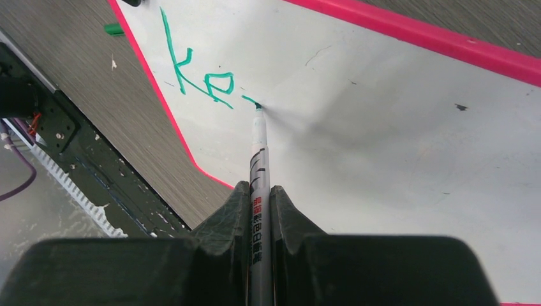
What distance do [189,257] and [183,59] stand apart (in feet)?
0.509

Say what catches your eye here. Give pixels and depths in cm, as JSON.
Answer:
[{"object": "white green-tipped marker", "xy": [258, 159], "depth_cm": 14.3}]

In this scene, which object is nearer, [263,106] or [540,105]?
[540,105]

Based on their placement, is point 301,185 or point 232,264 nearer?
point 232,264

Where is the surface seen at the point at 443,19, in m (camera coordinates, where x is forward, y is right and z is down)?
(0.281, 0.182, -0.141)

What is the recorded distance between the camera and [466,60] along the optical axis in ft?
0.301

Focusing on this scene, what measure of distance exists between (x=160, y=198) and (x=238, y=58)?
0.334 m

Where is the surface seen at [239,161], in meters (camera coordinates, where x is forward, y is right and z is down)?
(0.269, -0.027, 0.005)

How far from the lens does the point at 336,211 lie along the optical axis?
0.263 meters

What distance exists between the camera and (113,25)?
0.378m

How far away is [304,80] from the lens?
13.5 centimetres

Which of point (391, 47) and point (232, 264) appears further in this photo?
point (391, 47)

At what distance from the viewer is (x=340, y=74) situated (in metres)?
0.122

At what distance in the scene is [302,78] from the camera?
135 mm

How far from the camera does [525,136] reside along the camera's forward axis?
10.6 centimetres

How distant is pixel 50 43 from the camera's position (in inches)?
16.66

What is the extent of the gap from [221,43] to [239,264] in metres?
0.111

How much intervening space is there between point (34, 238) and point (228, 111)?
0.552 metres
